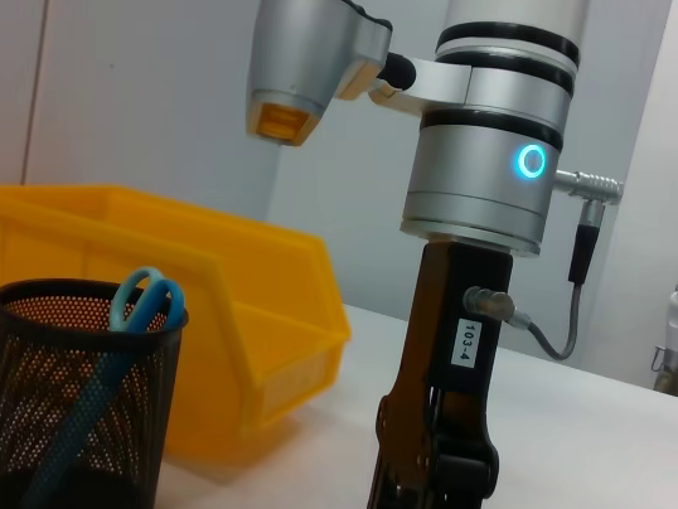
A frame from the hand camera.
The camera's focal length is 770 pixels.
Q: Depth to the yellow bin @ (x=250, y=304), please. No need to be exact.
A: About 542 millimeters.
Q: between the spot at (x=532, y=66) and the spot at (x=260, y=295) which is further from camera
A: The spot at (x=260, y=295).
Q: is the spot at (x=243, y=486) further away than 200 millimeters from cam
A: Yes.
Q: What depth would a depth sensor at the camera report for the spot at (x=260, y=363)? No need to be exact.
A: About 536 millimeters.
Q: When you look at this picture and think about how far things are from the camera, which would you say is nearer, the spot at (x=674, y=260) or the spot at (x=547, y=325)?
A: The spot at (x=547, y=325).
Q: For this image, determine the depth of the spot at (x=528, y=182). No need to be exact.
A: About 306 millimeters.
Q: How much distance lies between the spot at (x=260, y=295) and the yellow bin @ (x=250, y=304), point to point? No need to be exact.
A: About 10 millimeters.
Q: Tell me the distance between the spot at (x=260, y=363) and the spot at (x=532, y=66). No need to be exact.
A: About 307 millimeters.
